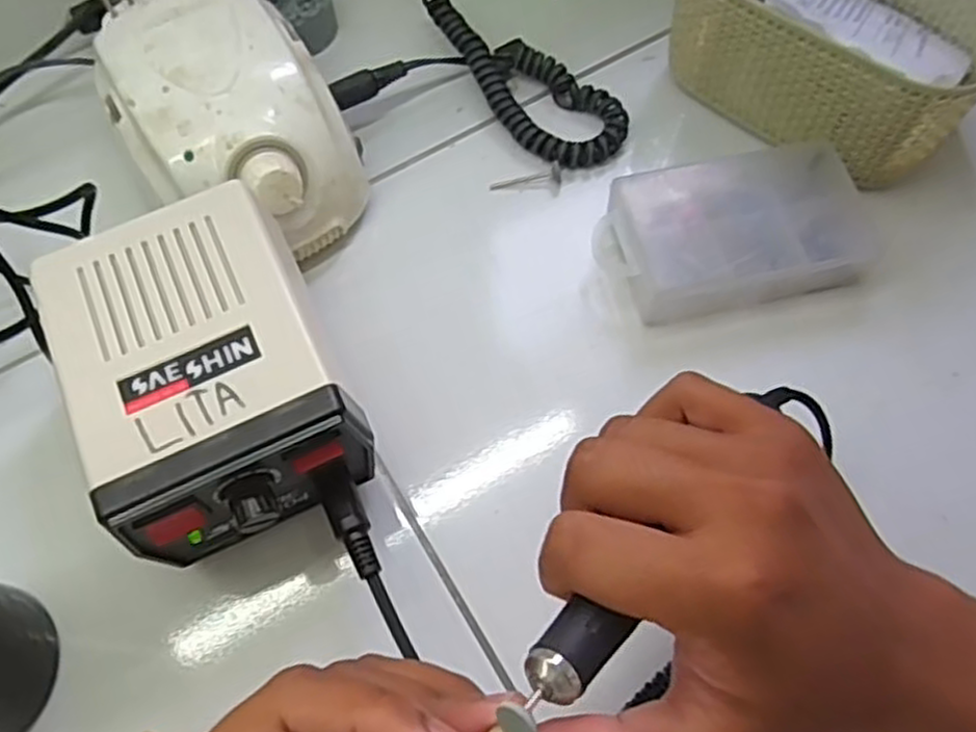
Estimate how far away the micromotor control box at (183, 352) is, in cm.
33.6
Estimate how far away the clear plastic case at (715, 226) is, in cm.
39.3
